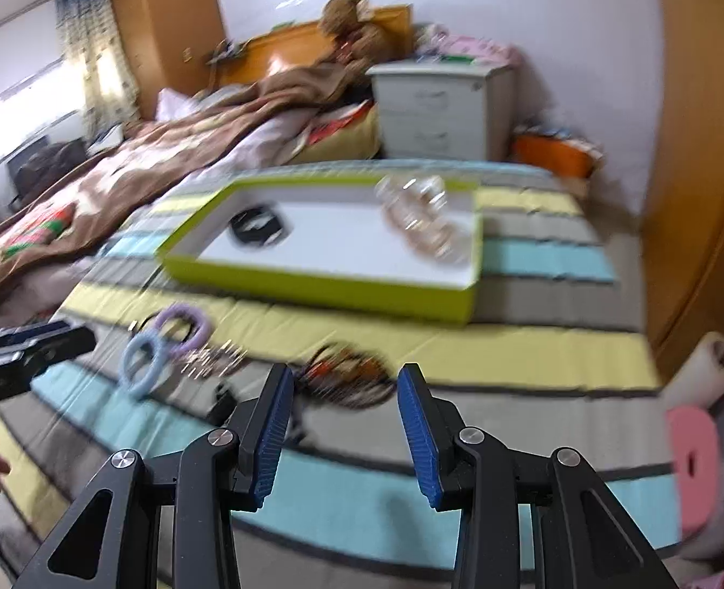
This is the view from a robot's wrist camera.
Is the brown ornament seen at (351, 376) nearer than 400 millimeters to the camera or not?
Answer:
Yes
If I drew a straight line from pixel (301, 516) to the brown ornament seen at (351, 376), how long would it be? Report lengths in millimetres.
Answer:
85 millimeters
Pick the farther one: pixel (111, 85) or pixel (301, 516).
Answer:
Pixel (111, 85)
What depth does the camera see pixel (379, 146) at? Report lengths in millimetres.
Answer:
1098 millimeters
What's the z-distance of pixel (605, 250) from the camera? Report lengths in millimetres.
Answer:
1000 millimeters
Give me the depth of pixel (374, 272). Report lengths in millimetres.
Answer:
263 millimeters
